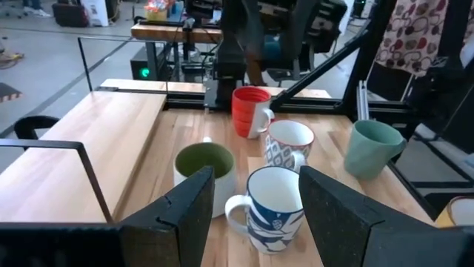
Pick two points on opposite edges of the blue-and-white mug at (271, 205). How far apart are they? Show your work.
Real span ≈ 8.5 cm
Edge pixels: (246, 184), (298, 229)
Span in pixels = √((298 - 246)² + (229 - 184)²) = 69 px
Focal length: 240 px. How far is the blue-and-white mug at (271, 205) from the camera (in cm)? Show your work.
Distance from the camera = focal length × real span / span in pixels = 240 × 8.5 / 69 = 29.6 cm
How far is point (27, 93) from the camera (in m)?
2.318
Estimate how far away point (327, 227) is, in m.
0.079
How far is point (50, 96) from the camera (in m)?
2.310
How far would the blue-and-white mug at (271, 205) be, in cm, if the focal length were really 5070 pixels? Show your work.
Distance from the camera = focal length × real span / span in pixels = 5070 × 8.5 / 69 = 624.6 cm
